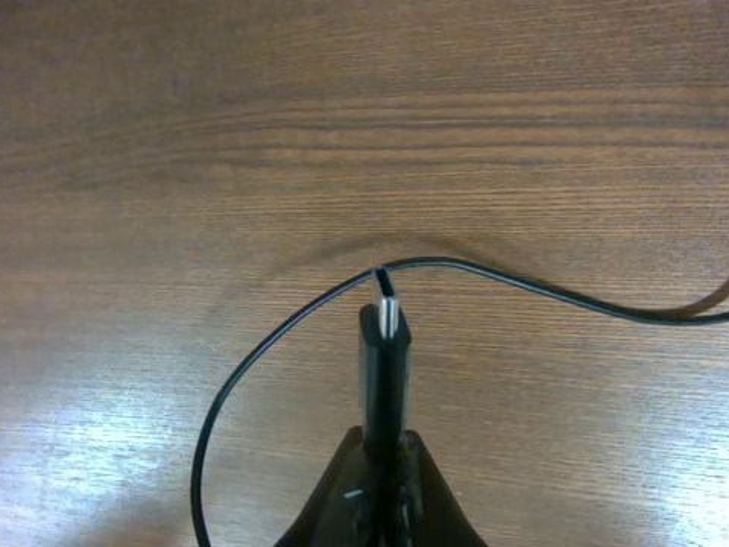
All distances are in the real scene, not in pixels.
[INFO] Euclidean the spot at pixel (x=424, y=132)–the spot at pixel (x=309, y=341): 0.14 metres
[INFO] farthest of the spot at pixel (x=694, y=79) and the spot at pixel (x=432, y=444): the spot at pixel (x=432, y=444)
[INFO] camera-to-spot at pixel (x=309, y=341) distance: 0.29 metres
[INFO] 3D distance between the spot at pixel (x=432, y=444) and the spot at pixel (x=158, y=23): 0.30 metres
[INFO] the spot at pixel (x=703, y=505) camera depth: 0.24 metres
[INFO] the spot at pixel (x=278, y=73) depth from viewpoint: 0.29 metres
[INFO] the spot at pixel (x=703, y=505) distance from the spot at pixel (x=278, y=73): 0.32 metres
